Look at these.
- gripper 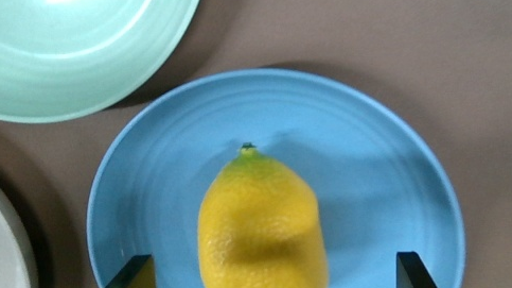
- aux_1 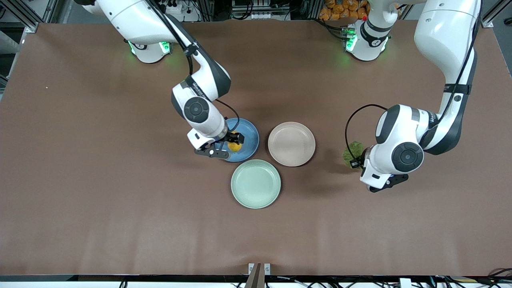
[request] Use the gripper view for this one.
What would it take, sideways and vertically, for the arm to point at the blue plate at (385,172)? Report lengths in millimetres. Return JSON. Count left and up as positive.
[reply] {"left_mm": -53, "up_mm": 21}
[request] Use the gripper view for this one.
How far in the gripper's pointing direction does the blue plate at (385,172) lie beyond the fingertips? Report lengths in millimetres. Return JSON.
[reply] {"value_mm": 50}
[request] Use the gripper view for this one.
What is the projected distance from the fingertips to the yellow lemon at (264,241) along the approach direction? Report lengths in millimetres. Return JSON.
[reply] {"value_mm": 5}
